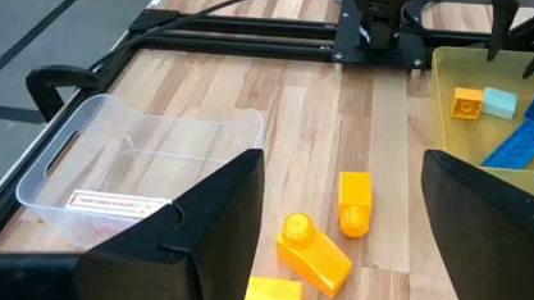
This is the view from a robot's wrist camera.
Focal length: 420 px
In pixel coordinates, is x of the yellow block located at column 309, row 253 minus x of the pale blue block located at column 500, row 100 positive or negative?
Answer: negative
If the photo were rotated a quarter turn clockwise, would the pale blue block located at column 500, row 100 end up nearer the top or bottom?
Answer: bottom
